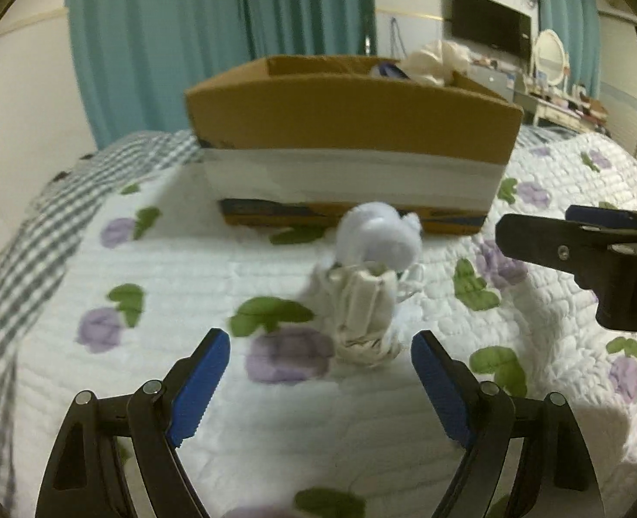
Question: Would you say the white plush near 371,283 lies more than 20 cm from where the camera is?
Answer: No.

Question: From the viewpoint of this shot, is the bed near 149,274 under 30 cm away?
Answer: Yes.

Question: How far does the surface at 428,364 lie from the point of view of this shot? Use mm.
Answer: The camera is 92 mm from the surface at 428,364.

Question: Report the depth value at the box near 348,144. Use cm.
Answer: Approximately 14.7 cm.

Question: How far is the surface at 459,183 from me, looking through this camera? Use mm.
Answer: I'd say 159 mm.

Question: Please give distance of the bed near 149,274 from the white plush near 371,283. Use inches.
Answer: The distance is about 6.7 in.

